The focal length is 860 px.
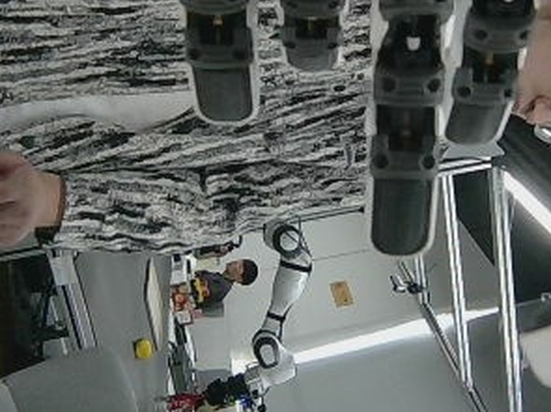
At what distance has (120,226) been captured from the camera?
3.686 ft

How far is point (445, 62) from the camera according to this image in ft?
0.661

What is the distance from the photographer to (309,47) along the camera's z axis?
21.2cm

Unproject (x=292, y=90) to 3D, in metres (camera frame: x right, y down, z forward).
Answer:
(0.021, -0.147, 1.090)

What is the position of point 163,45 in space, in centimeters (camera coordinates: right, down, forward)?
(-13.9, -20.0, 106.8)

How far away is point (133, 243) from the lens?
44.94 inches

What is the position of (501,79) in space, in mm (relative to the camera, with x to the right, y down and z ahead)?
(58, -32, 217)

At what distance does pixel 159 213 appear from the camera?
1.125 metres

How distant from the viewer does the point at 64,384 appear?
2.208 metres

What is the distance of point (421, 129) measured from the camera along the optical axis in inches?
7.89

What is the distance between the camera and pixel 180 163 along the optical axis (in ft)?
3.672

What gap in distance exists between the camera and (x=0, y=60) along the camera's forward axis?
1.050 metres
